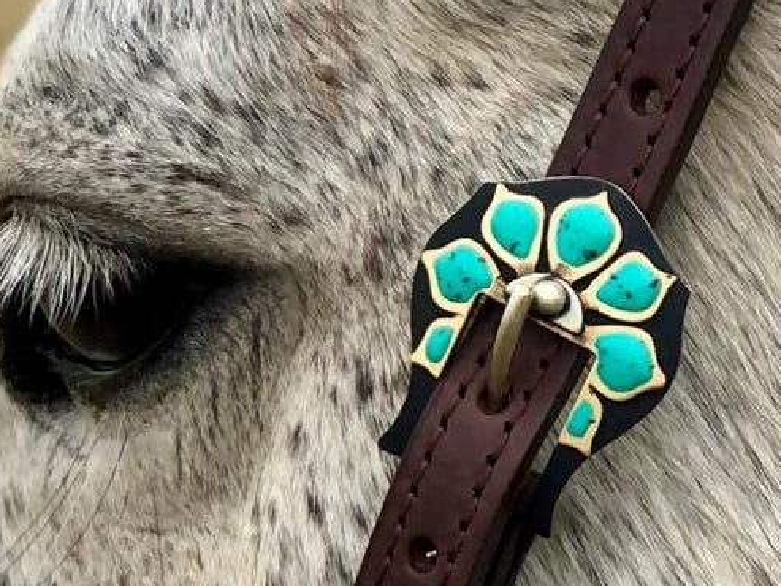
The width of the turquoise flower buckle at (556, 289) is 4.3 cm.
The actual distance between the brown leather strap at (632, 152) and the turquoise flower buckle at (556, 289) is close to 2.5 cm.
